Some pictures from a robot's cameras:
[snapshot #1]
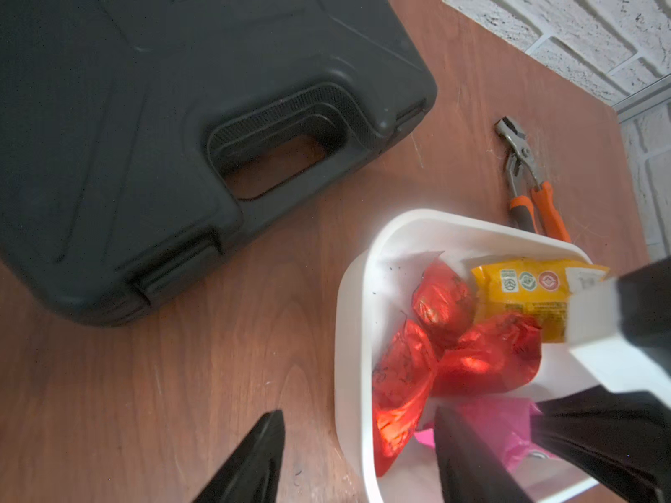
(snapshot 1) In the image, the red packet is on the right.
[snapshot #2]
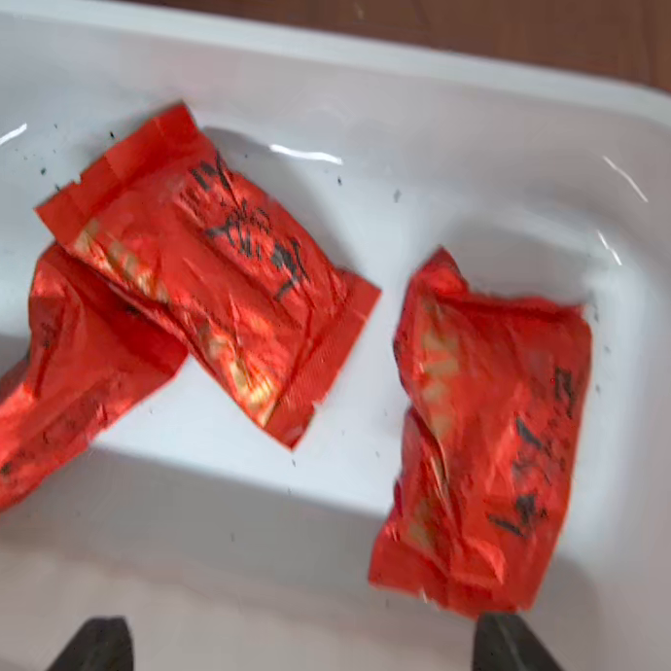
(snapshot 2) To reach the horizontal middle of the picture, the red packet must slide left.
